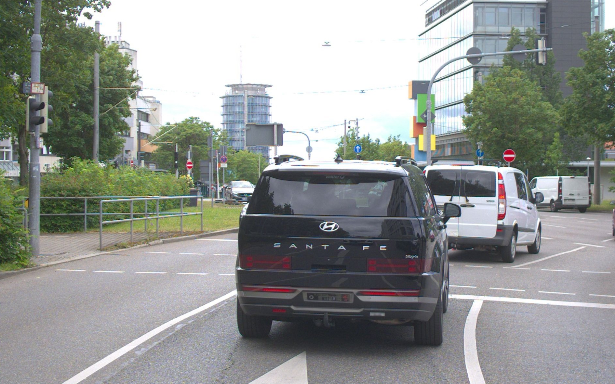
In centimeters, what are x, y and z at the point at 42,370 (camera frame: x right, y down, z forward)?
(-214, 144, 903)

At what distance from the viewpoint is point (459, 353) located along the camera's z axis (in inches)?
402

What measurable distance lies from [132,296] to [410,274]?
617 centimetres

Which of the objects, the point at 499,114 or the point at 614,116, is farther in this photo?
the point at 499,114

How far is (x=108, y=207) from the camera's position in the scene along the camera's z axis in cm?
2948

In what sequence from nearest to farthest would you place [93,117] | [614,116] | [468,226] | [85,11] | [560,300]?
[560,300], [468,226], [85,11], [614,116], [93,117]

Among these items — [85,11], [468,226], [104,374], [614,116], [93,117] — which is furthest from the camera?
[93,117]

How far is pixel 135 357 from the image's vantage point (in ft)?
30.9

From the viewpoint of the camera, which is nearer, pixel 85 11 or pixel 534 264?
pixel 534 264

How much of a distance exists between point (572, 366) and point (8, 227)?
10119 mm

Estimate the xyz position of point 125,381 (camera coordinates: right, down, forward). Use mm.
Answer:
(-1387, 1436, 8473)

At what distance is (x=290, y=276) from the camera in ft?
30.3

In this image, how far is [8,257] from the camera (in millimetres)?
17948

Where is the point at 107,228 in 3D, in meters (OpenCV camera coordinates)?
(-5.26, 0.96, 29.28)

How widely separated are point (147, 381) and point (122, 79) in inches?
2413

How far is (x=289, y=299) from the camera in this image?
9222 mm

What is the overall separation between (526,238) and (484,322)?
32.7 feet

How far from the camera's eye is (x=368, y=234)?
909cm

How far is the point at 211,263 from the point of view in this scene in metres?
19.6

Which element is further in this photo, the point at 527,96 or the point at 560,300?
the point at 527,96

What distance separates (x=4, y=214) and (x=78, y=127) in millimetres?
49492

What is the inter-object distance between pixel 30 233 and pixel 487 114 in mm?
58232

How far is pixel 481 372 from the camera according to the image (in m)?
9.05
